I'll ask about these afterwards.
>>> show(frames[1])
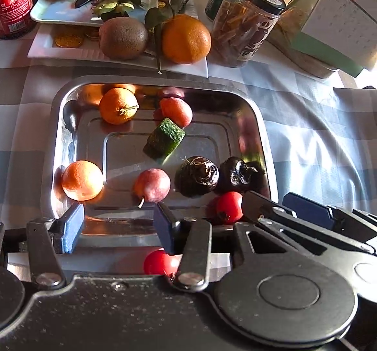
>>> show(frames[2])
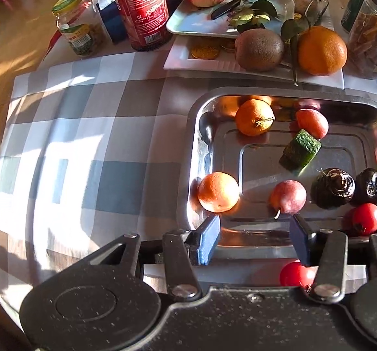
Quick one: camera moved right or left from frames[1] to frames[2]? Left
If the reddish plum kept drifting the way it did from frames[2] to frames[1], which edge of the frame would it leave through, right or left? Left
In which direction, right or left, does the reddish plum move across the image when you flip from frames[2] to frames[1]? Left
